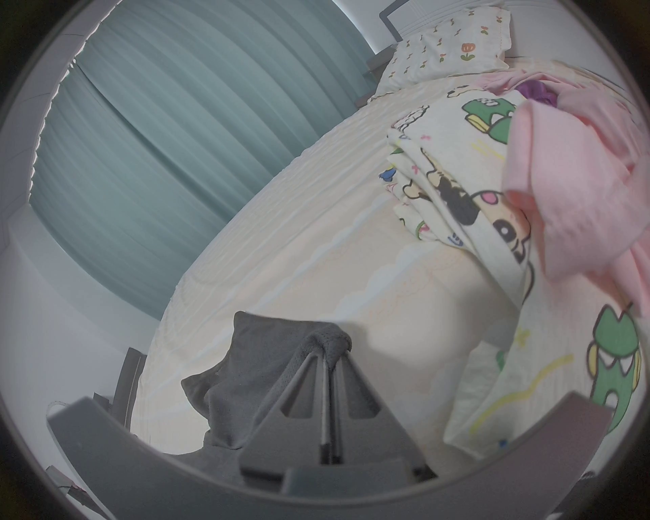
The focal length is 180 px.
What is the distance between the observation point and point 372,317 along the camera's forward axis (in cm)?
10.7

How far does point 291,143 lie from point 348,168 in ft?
3.31

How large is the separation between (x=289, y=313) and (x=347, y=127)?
688 millimetres

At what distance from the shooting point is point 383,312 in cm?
10.5

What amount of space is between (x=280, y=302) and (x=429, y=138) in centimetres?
18.5

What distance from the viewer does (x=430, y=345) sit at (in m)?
0.08

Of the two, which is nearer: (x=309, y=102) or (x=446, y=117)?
(x=446, y=117)

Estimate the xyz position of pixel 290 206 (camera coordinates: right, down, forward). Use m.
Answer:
(-0.069, -0.109, 0.342)

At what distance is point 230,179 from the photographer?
1063 mm

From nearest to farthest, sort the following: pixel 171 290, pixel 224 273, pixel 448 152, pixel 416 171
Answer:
pixel 448 152, pixel 416 171, pixel 224 273, pixel 171 290

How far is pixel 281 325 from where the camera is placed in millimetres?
145

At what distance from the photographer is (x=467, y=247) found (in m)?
0.07

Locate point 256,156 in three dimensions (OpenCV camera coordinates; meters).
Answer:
(-0.456, -0.696, 1.023)

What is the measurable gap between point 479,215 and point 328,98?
1.36 meters

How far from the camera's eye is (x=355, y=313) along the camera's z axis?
0.382 feet

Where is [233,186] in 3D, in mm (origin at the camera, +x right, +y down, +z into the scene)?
(-642, -523, 1092)

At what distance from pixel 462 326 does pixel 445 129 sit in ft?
0.37

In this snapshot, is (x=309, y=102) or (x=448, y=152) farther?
(x=309, y=102)

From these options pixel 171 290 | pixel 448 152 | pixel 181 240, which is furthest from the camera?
pixel 171 290

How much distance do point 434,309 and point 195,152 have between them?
1.43 metres

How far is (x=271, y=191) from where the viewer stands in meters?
0.61

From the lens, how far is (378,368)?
0.09 metres

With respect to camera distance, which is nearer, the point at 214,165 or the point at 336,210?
the point at 336,210
